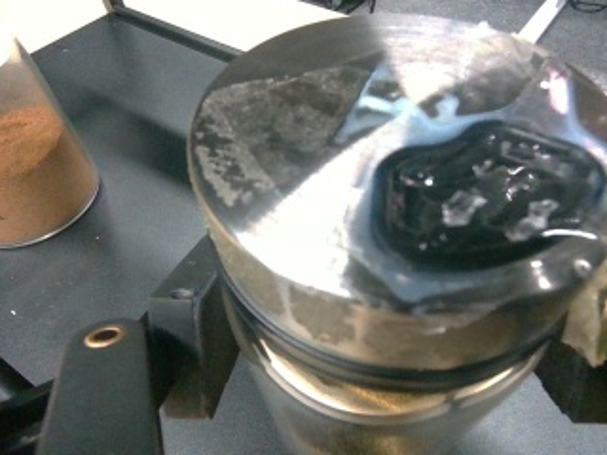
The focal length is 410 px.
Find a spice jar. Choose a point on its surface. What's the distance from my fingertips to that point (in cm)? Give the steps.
Where the fingertips would meet: pixel (369, 251), depth ≈ 11.2 cm
Spice jar: pixel (18, 182), depth ≈ 15.6 cm
Ahead = object depth - fingertip depth = 15.6 - 11.2 = 4.4 cm
Right of the fingertips ≈ -13.0 cm
Down from the fingertips ≈ -2.3 cm
Distance = sqrt(ahead^2 + right^2 + down^2) = sqrt(4.4^2 + (-13.0)^2 + (-2.3)^2) = 13.9 cm
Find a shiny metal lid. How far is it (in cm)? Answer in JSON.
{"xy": [416, 165], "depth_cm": 5.6}
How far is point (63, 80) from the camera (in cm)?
25.3
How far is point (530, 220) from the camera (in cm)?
5.1
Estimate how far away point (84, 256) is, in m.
0.174
